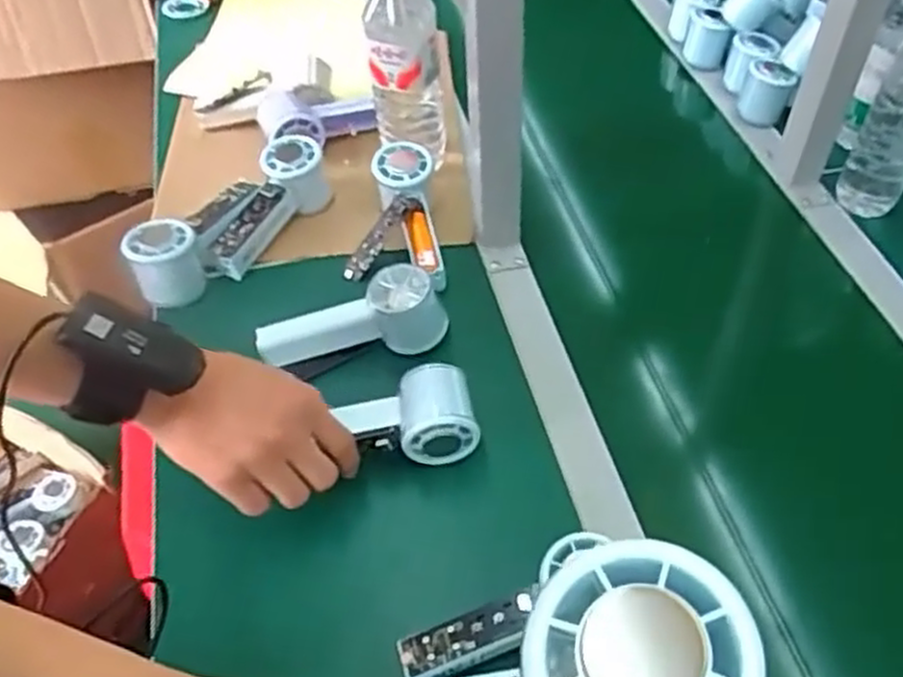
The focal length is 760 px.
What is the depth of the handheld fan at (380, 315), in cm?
64.6
